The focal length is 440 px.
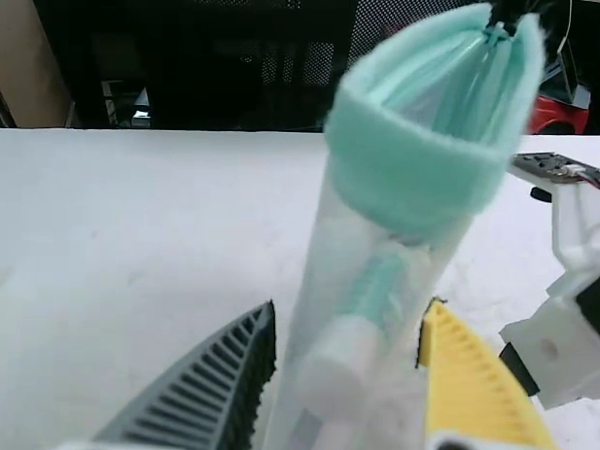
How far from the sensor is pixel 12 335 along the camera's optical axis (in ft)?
0.889

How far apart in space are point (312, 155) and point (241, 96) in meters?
0.215

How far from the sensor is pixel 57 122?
123.2cm

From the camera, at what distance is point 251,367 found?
10.7cm

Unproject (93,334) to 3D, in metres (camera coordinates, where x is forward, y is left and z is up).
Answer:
(0.278, 0.130, -0.069)

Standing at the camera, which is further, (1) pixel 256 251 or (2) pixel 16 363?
(1) pixel 256 251

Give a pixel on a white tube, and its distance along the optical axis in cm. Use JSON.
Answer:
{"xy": [347, 358], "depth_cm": 10.1}

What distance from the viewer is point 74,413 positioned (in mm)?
239

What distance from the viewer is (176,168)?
1.396 feet

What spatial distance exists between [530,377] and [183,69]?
21.85 inches

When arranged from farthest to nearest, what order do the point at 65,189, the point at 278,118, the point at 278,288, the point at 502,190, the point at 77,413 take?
1. the point at 278,118
2. the point at 502,190
3. the point at 65,189
4. the point at 278,288
5. the point at 77,413

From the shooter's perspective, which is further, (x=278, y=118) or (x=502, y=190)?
(x=278, y=118)

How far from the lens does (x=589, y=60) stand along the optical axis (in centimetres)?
139.0

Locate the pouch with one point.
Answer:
(400, 187)

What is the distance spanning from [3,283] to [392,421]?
0.269m

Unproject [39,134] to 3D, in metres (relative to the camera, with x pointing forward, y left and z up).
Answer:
(0.445, 0.262, 0.091)

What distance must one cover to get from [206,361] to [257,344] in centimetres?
1.5

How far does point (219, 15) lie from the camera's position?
528mm

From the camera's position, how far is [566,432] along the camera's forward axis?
0.259 meters
